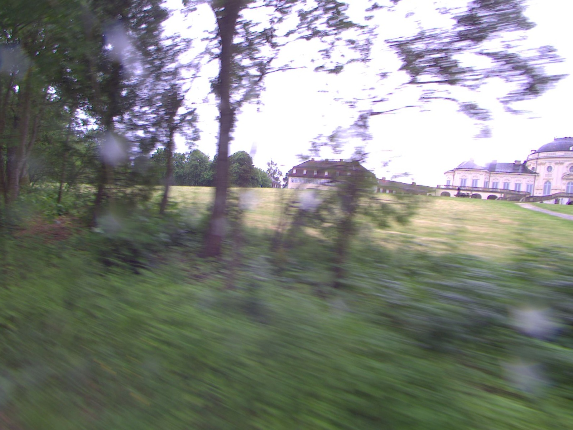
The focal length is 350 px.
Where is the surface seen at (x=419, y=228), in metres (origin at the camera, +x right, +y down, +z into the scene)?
(4.97, 0.50, 13.47)

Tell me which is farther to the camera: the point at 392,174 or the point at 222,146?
the point at 392,174

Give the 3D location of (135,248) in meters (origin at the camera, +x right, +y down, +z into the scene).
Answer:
(-1.91, 0.41, 4.38)

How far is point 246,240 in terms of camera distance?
714 centimetres

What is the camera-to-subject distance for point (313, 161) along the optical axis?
6345 millimetres

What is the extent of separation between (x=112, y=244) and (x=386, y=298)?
11.4 ft

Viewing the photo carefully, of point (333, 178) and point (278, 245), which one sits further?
point (278, 245)

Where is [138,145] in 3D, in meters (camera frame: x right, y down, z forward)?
(-3.34, -1.51, 7.86)

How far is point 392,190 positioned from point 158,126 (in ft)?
16.9

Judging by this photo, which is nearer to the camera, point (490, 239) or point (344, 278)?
point (344, 278)

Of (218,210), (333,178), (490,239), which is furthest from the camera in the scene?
(490,239)

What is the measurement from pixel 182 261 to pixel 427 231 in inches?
378

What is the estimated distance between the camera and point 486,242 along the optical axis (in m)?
11.2

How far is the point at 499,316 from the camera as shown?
3693 mm

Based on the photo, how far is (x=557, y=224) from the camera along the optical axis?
59.3 feet

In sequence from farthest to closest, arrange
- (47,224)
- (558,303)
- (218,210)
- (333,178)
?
(47,224)
(333,178)
(218,210)
(558,303)

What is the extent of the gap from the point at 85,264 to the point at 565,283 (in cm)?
592

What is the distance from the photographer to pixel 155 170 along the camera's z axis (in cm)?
823

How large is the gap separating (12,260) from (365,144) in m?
5.44

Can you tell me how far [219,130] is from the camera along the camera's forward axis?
18.5 feet

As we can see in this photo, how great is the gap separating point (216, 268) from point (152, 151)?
3.95 m

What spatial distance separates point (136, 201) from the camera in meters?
8.14

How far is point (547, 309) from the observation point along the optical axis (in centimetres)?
397
